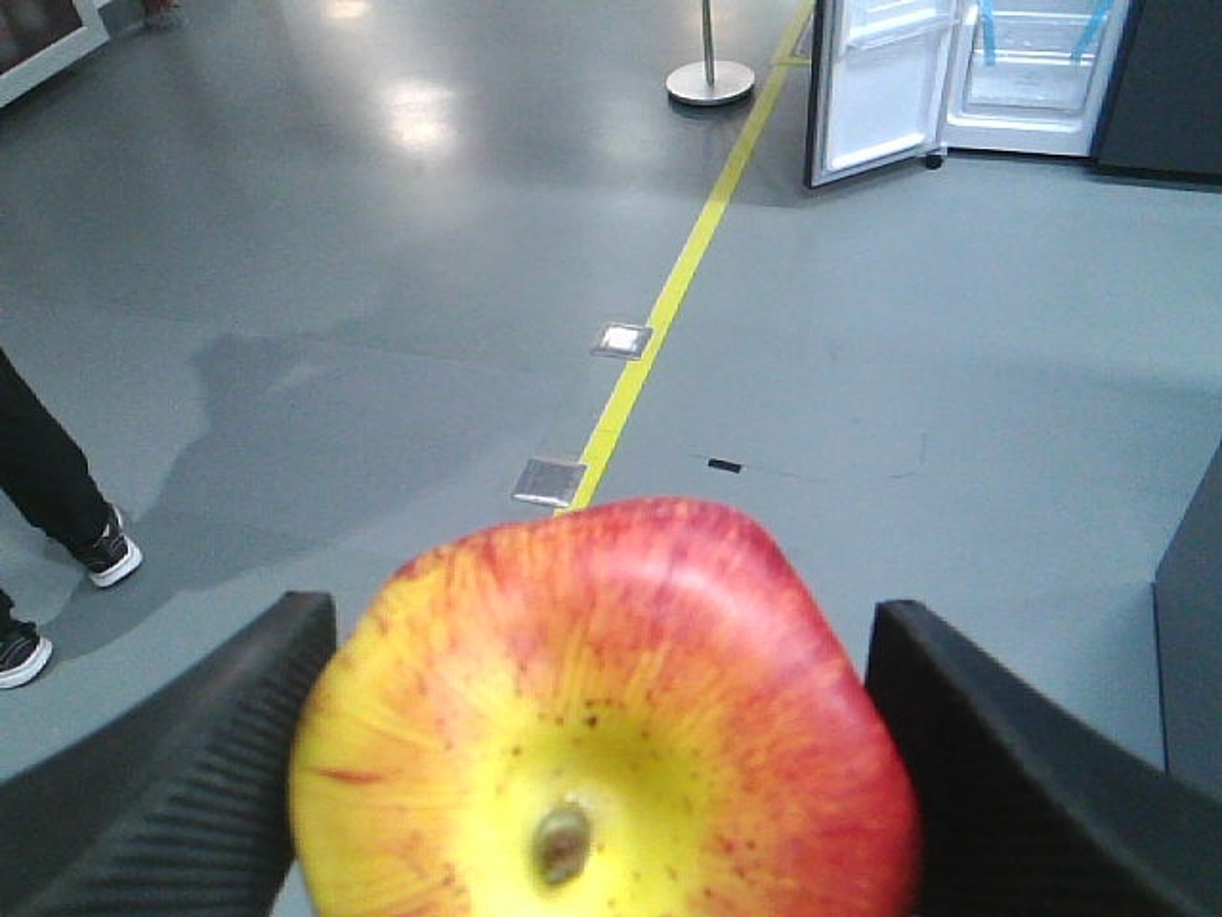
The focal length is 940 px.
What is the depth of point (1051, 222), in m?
2.246
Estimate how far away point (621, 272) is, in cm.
227.0
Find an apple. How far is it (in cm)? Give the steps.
Position in the image: (592, 711)
Opposite edges: (306, 706), (873, 706)
Span in pixels = 873 - 306 = 567 px
Real span ≈ 6.0 cm
Depth = focal length × real span / span in pixels = 940 × 6.0 / 567 = 9.9 cm
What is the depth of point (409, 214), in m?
2.570
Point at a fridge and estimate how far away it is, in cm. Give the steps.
Position in the image: (913, 77)
Opposite edges: (810, 93), (1106, 93)
Span in pixels = 1106 - 810 = 296 px
Real span ≈ 74.5 cm
Depth = focal length × real span / span in pixels = 940 × 74.5 / 296 = 236.6 cm
